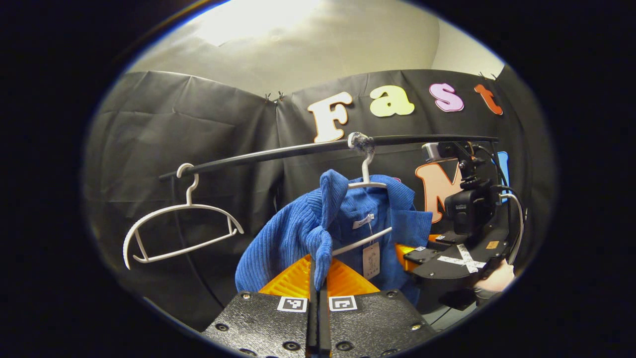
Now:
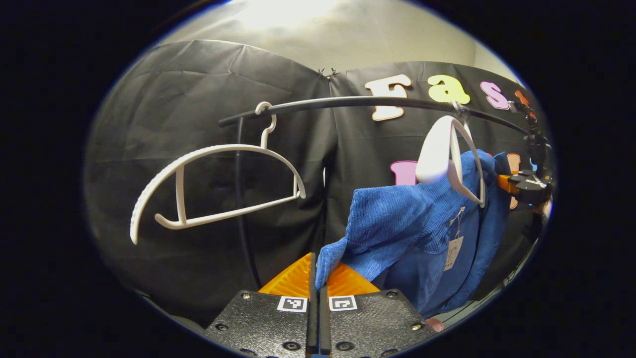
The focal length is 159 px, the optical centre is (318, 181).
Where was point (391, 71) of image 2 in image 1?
[334, 89]
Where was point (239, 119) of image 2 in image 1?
[171, 177]
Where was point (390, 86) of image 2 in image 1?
[332, 107]
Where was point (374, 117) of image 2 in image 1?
[316, 141]
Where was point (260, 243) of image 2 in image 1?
[221, 271]
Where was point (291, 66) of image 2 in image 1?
[236, 95]
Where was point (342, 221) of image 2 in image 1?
hidden
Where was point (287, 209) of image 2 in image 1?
[240, 239]
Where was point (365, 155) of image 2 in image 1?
[310, 180]
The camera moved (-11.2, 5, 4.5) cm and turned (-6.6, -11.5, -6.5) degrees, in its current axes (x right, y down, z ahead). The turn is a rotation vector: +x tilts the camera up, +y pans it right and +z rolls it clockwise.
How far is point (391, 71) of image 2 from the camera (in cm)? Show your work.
Match in image 1: (334, 89)
Lens distortion: too large to triangulate
Depth ≈ 65.7 cm
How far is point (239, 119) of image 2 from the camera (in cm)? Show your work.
Match in image 1: (171, 177)
Lens distortion: too large to triangulate
Depth ≈ 22.2 cm
